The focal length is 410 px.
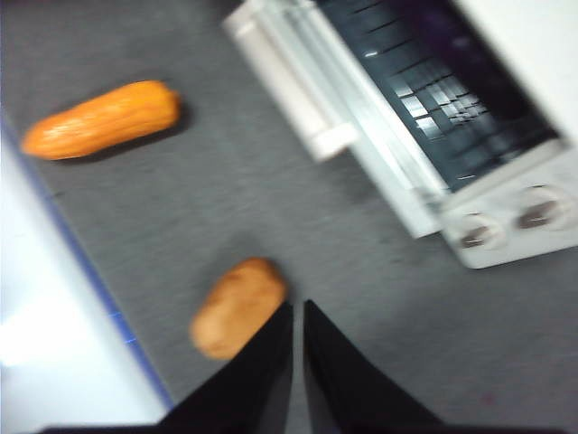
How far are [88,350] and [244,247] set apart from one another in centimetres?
15.7

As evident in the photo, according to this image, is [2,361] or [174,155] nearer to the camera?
[2,361]

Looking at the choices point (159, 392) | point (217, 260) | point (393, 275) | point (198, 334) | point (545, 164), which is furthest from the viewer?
point (393, 275)

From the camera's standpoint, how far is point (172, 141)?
408 mm

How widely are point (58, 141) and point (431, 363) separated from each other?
1.320 ft

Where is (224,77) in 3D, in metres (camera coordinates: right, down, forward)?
(-0.077, -0.150, 0.441)

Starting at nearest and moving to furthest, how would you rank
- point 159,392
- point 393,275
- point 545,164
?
point 545,164
point 159,392
point 393,275

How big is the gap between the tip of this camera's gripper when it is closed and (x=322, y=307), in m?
0.282

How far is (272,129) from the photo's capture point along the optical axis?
0.436m

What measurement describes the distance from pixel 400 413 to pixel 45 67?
460mm

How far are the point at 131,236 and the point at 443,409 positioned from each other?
1.114 ft

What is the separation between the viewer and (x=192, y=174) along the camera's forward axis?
40.3 cm

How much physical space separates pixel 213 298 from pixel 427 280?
0.228m

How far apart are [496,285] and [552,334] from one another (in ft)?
0.266

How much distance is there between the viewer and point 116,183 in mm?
385

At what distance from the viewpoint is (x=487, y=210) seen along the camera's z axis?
35.0 cm

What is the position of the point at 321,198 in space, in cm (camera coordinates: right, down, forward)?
(2.7, -1.8, 42.8)

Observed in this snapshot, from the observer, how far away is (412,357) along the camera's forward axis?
0.403m

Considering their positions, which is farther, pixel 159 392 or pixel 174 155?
pixel 174 155

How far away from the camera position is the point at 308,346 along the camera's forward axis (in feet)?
0.328

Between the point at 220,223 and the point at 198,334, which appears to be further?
the point at 220,223

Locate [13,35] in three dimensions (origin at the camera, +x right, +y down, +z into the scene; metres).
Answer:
(-0.281, -0.179, 0.402)

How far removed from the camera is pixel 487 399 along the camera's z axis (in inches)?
16.10

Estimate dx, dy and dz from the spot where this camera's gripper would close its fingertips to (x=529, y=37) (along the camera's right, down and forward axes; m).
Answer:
(0.152, -0.147, 0.145)

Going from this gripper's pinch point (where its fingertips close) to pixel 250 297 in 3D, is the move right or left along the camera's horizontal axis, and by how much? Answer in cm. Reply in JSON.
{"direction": "left", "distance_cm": 3.8}

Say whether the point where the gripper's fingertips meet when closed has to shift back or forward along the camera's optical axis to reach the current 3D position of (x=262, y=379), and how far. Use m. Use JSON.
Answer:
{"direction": "back", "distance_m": 0.045}

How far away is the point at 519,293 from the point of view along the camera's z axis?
45.1 cm
